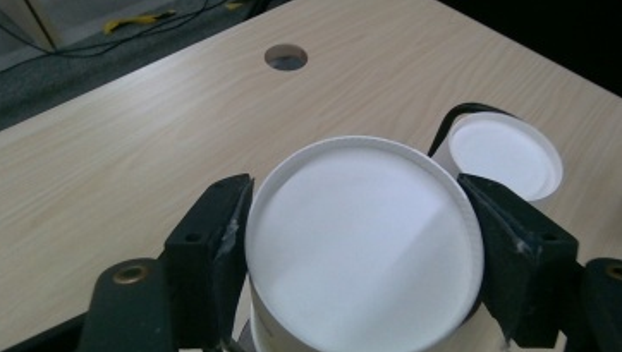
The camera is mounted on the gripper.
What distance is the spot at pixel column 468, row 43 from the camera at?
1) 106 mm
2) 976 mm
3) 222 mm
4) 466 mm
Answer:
4
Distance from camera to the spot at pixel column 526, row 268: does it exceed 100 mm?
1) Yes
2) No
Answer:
2
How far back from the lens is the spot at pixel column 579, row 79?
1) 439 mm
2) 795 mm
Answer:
1
